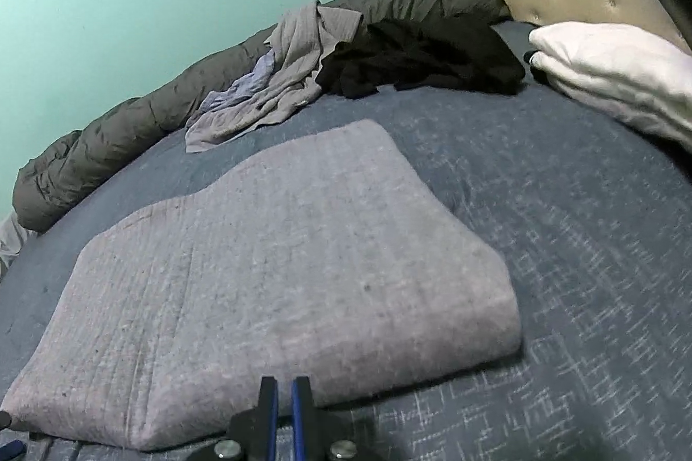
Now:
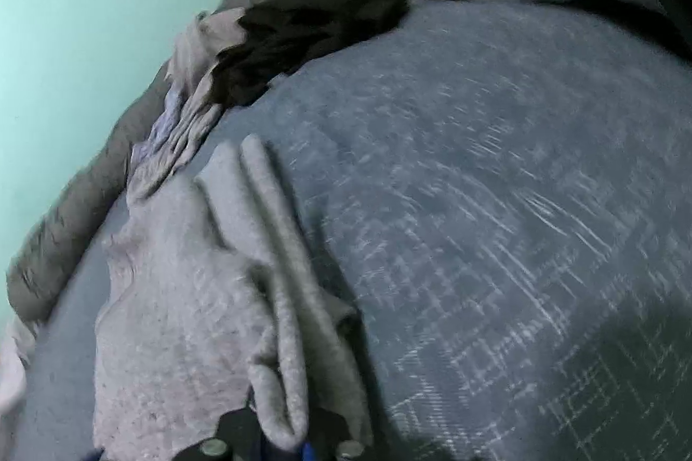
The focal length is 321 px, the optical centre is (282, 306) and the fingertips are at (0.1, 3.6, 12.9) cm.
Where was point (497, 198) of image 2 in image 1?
[594, 241]
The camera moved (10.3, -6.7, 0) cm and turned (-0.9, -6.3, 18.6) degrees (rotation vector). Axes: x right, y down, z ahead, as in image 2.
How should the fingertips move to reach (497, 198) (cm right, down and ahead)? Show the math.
Same point in image 1: (594, 241)
Lens distortion: too large to triangulate
Estimated depth ≈ 11.6 cm
Right of the camera ≈ 9.8 cm
Down from the camera ≈ -4.9 cm
Offset = (right, down, depth) - fingertips = (9.8, -4.9, 11.6) - (0.1, 3.6, 12.9) = (9.7, -8.5, -1.3) cm
If I closed now, would that point be between the fingertips? no
